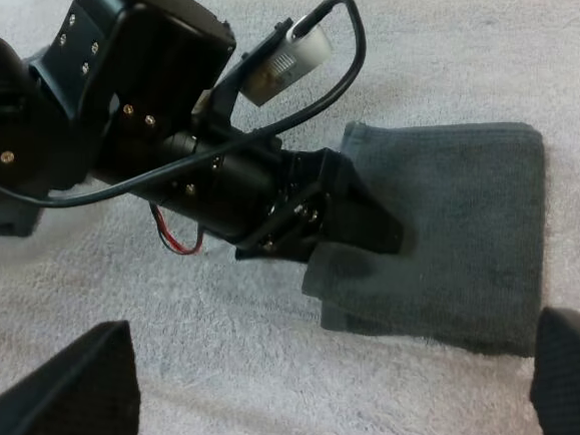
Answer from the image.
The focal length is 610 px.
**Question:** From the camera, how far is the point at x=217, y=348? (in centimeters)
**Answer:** 44.4 centimeters.

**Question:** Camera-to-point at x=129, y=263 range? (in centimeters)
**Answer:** 49.5 centimeters.

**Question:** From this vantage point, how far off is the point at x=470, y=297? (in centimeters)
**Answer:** 40.0 centimeters.

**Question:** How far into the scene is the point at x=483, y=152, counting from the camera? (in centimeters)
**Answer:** 43.4 centimeters.

